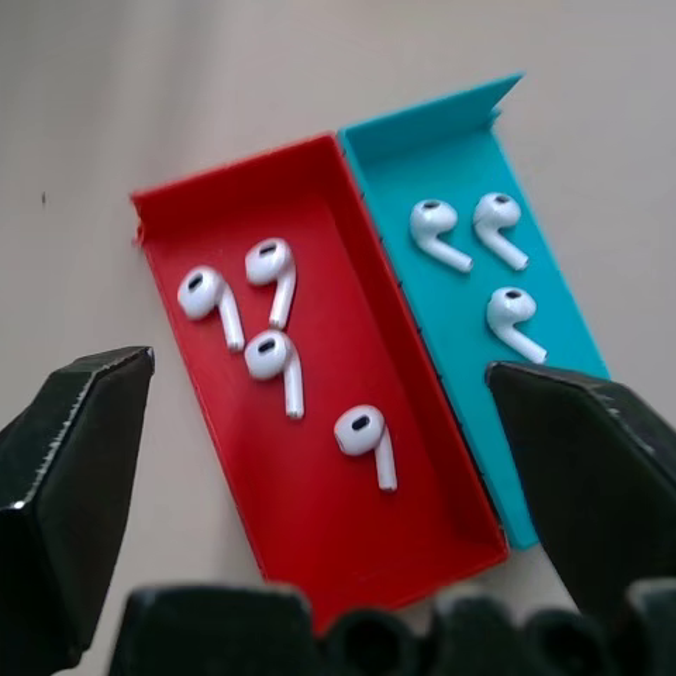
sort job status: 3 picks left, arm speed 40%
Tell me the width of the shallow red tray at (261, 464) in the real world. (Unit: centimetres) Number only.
7.8
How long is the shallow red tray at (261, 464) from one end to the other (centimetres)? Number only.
15.1
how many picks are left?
There are 3 picks left.
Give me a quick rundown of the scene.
Two shallow trays, one red and one teal, sit side by side at an angle on a pale surface. Both hold white wireless earbuds lying loose. Black gripper parts show along the sides and bottom of the frame.
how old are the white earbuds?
Can't tell from the photo.
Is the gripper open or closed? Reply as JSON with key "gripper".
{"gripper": "open"}
